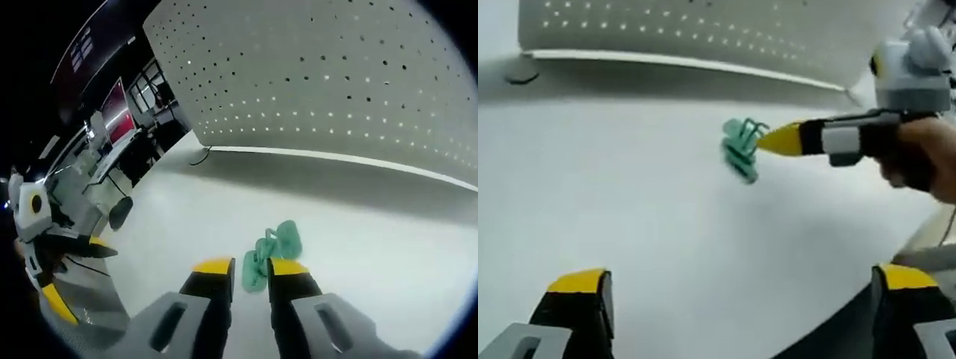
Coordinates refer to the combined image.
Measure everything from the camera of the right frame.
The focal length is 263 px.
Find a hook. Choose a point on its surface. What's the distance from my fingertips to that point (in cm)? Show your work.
Where the fingertips would meet: at (733, 249), depth ≈ 12.4 cm
Hook: at (741, 146), depth ≈ 30.0 cm
Ahead = object depth − fingertip depth = 30.0 − 12.4 = 17.6 cm
Right of the fingertips ≈ 0.5 cm
Down from the fingertips ≈ -5.2 cm
Distance = √(ahead² + right² + down²) = √(17.6² + 0.5² + (-5.2)²) = 18.4 cm
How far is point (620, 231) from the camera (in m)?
0.185
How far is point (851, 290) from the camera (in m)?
0.238
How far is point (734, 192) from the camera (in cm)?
26.4
